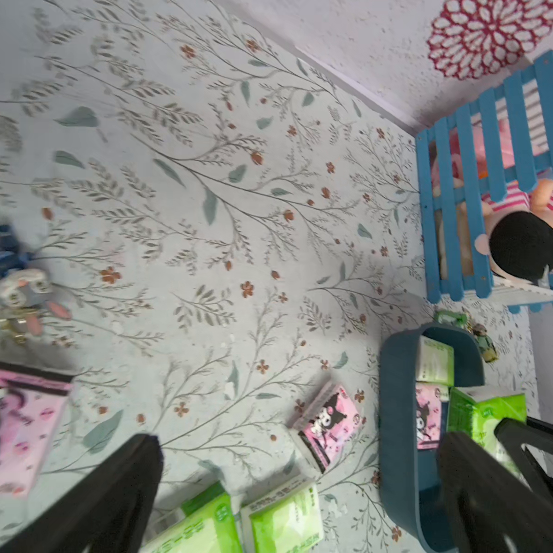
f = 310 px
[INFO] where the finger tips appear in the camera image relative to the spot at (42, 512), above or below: above
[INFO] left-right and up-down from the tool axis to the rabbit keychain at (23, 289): 20.8 centimetres to the left / 2.3 centimetres down
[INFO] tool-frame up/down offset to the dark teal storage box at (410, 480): 27.6 centimetres down
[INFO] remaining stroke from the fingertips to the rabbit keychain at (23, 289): 13.5 centimetres
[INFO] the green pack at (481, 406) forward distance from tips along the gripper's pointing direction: 10.2 centimetres
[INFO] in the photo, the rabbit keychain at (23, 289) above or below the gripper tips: above
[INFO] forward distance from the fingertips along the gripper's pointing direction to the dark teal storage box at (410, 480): 15.6 centimetres
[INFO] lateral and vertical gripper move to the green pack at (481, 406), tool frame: 13.0 centimetres to the right / 9.9 centimetres down
